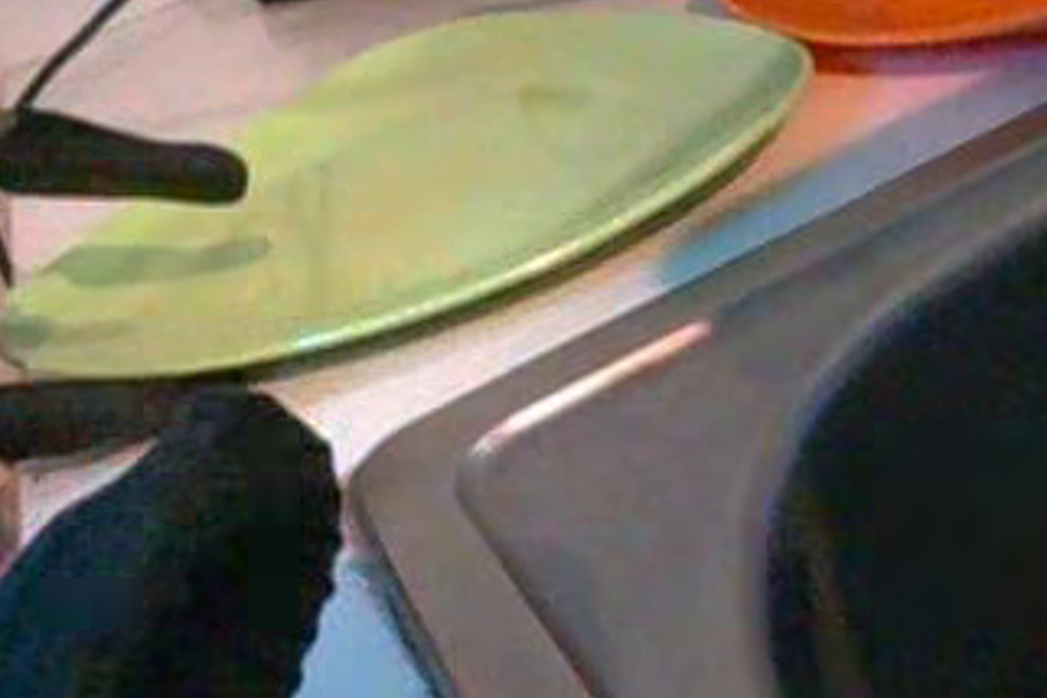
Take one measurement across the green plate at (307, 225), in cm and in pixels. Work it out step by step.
True size ≈ 23.0 cm
Edge pixels: (3, 352), (768, 33)
Size in pixels = √((768 − 3)² + (352 − 33)²) = 829 px
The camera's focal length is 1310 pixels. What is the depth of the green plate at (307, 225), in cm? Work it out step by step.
Depth = focal length × true size / size in pixels = 1310 × 23.0 / 829 = 36.3 cm
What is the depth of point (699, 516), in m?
0.221
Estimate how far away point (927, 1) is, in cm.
38.7
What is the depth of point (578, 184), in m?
0.345
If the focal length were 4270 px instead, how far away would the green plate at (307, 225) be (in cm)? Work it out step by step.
Depth = focal length × true size / size in pixels = 4270 × 23.0 / 829 = 118.5 cm
